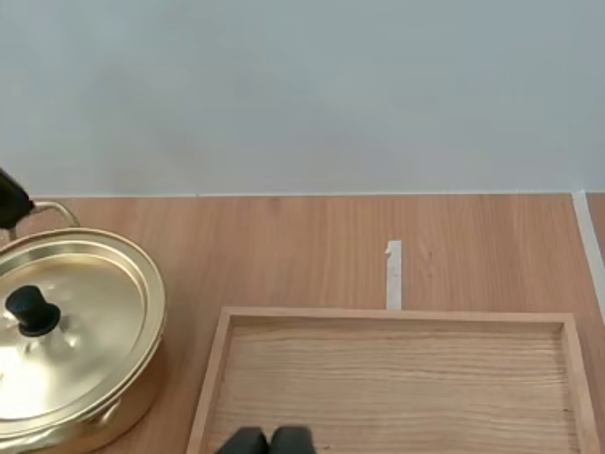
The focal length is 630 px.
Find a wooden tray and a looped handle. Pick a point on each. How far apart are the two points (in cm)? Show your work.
Wooden tray: at (450, 421), depth ≈ 41.9 cm
Looped handle: at (74, 222), depth ≈ 48.2 cm
Offset across the image ≈ 31.3 cm
Depth offset = 48.2 - 41.9 = 6.3 cm
Distance = √(offset across the image² + depth offset²) = √(31.3² + 6.3²) = 31.9 cm
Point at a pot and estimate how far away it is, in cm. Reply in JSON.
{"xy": [36, 358], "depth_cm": 39.7}
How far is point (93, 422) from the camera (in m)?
0.380
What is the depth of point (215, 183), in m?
0.583
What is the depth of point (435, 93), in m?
0.492
